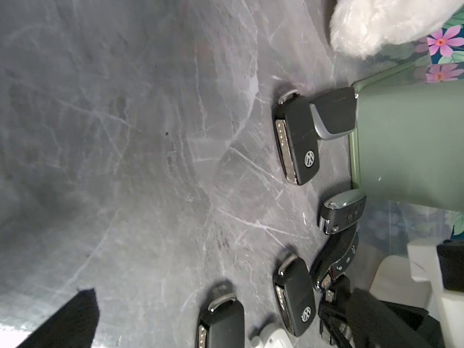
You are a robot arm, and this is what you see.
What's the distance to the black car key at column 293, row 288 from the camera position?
21.1 centimeters, roughly.

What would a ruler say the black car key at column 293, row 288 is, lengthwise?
Around 6.5 centimeters long.

